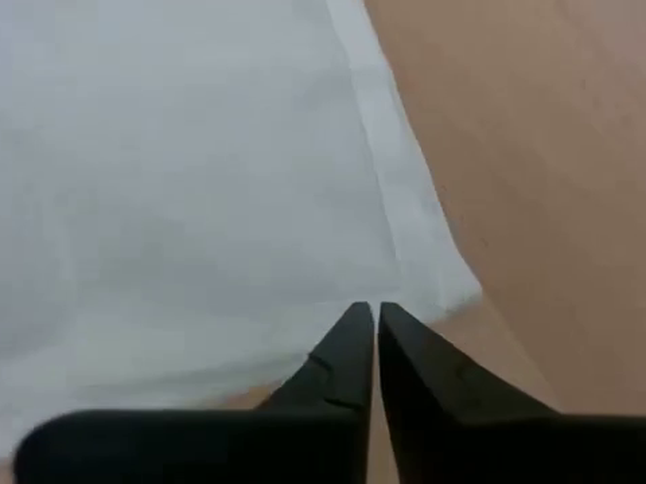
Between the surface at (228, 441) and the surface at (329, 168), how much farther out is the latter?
0.125 metres
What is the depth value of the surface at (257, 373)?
0.142 metres
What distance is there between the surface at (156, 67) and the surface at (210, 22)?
0.029 metres
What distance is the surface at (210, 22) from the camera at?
0.177 metres
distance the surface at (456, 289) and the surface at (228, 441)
0.125 metres
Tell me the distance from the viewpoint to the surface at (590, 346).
0.143 metres
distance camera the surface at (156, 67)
0.172 metres
